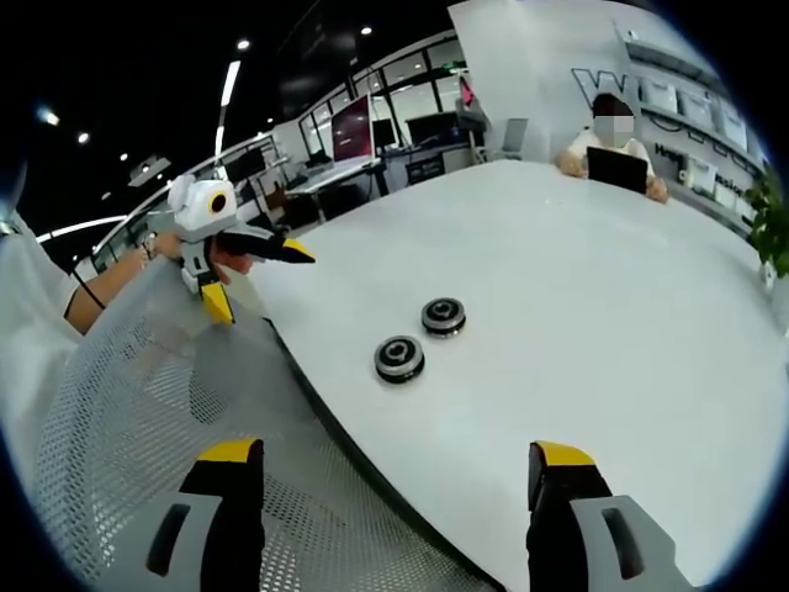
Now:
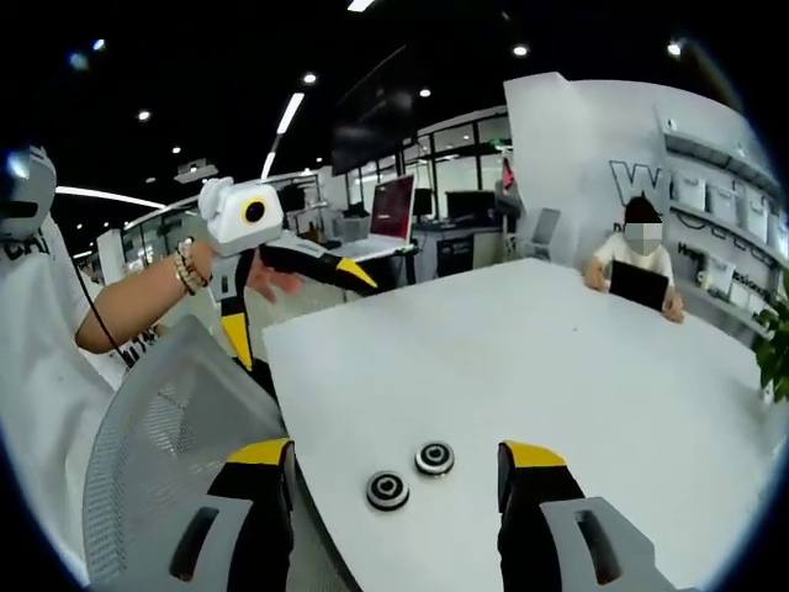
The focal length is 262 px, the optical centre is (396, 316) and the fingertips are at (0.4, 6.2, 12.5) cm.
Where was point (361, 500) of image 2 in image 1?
[370, 378]
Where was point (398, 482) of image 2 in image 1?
[409, 344]
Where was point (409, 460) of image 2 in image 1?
[416, 323]
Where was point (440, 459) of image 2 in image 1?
[449, 313]
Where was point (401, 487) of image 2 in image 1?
[413, 349]
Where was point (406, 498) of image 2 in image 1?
[420, 362]
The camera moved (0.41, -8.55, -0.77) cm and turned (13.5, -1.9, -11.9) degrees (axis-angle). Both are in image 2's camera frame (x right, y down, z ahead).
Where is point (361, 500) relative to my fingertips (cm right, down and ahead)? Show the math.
Same point in image 1: (370, 378)
Lens distortion: too large to triangulate
Estimated depth ≈ 22.0 cm
Right of the camera ≈ -3.6 cm
Down from the camera ≈ 19.0 cm
From the fingertips = (right, down, depth) − fingertips = (-3.6, 19.0, 22.0) − (0.4, 6.2, 12.5) = (-4.0, 12.8, 9.5) cm
Would the fingertips close on that exact spot? no
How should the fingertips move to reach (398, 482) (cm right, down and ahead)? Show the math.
Same point in image 1: (409, 344)
Lens distortion: too large to triangulate
Estimated depth ≈ 22.1 cm
Right of the camera ≈ 0.2 cm
Down from the camera ≈ 16.5 cm
From the fingertips = (right, down, depth) − fingertips = (0.2, 16.5, 22.1) − (0.4, 6.2, 12.5) = (-0.2, 10.3, 9.6) cm
Would the fingertips close on that exact spot? no
